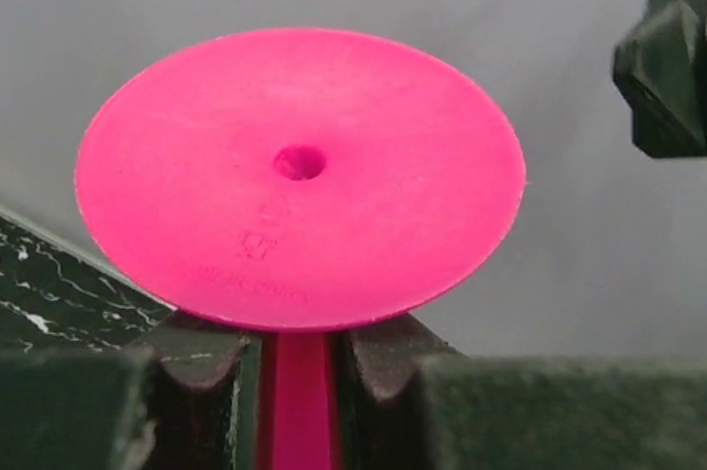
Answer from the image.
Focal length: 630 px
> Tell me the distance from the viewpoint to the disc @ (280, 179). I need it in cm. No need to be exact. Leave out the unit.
10
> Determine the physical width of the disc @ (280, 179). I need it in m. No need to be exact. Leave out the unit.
0.07
